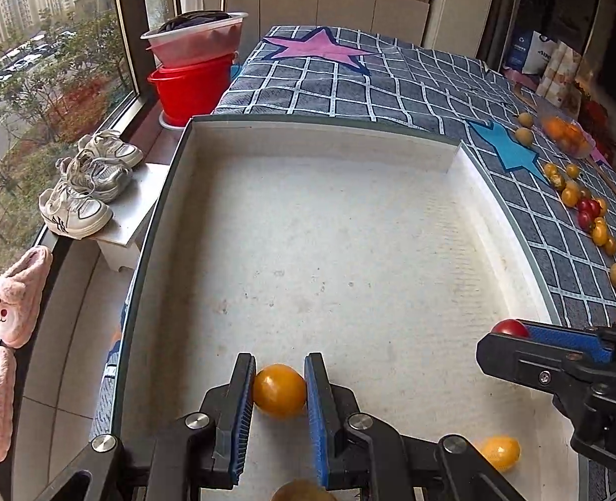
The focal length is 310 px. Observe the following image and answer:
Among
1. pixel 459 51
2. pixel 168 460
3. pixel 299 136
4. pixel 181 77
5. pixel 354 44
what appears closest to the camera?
pixel 168 460

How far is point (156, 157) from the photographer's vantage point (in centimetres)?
106.7

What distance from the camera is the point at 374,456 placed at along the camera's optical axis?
0.061 m

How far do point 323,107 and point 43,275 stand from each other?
678mm

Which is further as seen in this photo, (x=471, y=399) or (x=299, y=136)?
(x=299, y=136)

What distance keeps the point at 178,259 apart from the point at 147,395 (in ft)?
0.235

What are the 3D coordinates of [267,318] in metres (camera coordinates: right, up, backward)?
(-0.019, -0.032, -0.142)

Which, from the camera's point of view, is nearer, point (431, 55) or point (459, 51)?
point (431, 55)

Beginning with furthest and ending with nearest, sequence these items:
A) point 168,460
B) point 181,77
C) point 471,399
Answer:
point 181,77, point 471,399, point 168,460

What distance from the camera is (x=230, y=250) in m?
0.164

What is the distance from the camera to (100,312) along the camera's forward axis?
26.72 inches

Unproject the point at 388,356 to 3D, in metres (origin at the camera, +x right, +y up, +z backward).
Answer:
(0.039, -0.049, -0.136)

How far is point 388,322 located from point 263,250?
76 mm

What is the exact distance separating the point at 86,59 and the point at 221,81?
0.684m

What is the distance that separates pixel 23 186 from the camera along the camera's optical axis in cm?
68.0

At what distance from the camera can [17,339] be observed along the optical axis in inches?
15.89

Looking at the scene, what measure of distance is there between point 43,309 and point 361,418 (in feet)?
2.564

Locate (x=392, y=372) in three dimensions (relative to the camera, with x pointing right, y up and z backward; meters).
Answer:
(0.040, -0.055, -0.132)

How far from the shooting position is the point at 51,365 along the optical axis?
0.519 m

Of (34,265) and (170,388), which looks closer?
(170,388)

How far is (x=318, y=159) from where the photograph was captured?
222mm

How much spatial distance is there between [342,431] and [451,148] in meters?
0.226

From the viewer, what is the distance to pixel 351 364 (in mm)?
132
